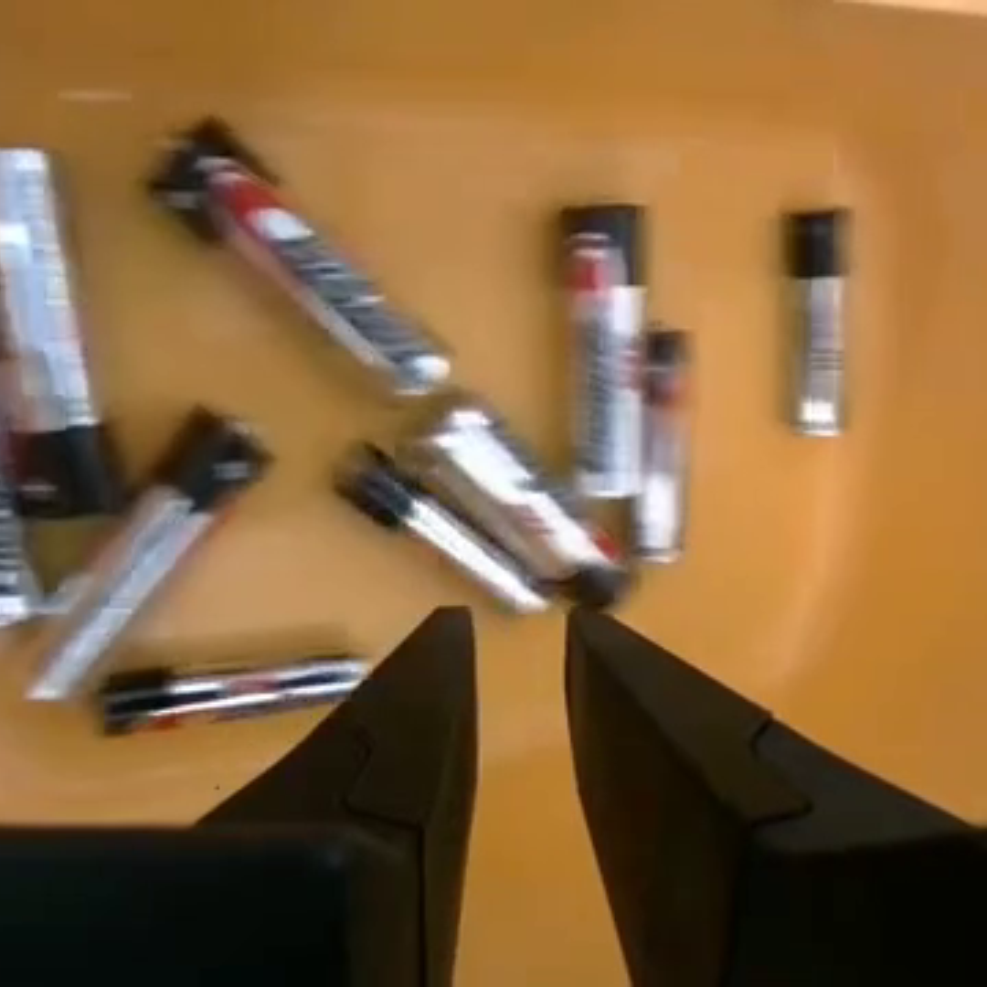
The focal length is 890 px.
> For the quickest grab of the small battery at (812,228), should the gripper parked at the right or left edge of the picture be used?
Right
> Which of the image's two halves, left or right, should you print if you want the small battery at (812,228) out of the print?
Left
